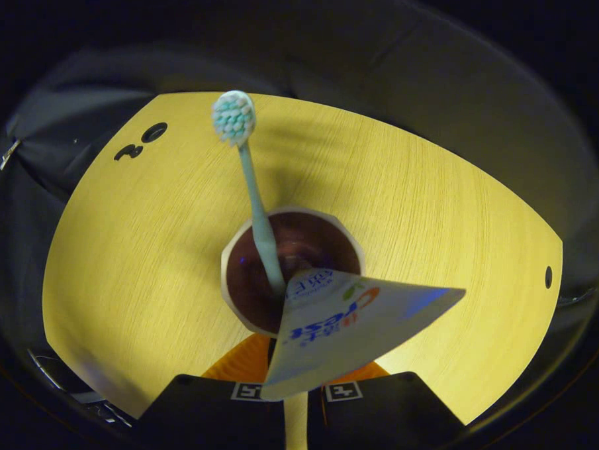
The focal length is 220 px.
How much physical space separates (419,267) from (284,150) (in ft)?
0.771

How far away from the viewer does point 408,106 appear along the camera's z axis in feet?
0.719

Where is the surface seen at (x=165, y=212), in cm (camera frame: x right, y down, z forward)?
(-17.2, -2.0, 23.5)

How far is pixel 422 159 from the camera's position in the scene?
0.268 metres

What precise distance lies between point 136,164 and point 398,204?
40.1 centimetres

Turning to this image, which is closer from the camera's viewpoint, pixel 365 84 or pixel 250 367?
pixel 250 367

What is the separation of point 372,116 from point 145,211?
0.372 m

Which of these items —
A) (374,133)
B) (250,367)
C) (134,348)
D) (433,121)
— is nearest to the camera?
(250,367)

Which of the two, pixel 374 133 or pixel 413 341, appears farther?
pixel 374 133

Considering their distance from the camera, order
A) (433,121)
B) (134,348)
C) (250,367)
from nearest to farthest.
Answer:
(250,367) → (134,348) → (433,121)

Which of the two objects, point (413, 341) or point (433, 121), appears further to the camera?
point (433, 121)

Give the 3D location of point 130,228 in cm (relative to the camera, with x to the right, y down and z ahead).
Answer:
(-23.1, 0.4, 22.6)

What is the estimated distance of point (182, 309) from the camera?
0.196 m

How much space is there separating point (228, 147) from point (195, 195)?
9.1 cm

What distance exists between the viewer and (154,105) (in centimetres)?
31.7

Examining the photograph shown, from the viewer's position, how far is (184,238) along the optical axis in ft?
0.736

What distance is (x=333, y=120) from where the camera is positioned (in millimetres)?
288

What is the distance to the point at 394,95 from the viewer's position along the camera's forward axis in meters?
0.210

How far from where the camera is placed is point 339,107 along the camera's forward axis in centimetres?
29.3

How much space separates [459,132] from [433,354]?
0.336m

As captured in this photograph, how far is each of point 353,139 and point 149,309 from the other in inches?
14.63

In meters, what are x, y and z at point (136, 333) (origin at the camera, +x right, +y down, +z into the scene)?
(-0.207, 0.154, 0.178)

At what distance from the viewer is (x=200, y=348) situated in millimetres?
181
